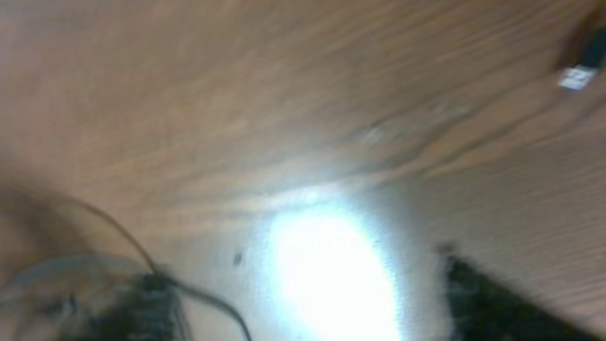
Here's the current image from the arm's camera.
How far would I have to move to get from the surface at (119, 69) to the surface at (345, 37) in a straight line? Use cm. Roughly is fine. Just about 18 centimetres.
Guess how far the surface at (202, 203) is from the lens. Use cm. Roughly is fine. Around 29 centimetres.
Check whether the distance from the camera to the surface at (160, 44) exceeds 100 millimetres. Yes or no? yes
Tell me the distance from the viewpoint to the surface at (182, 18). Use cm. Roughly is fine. About 25 centimetres from the camera.
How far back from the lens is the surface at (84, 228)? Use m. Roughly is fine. It's 0.31 metres away.
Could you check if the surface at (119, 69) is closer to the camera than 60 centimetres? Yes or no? yes
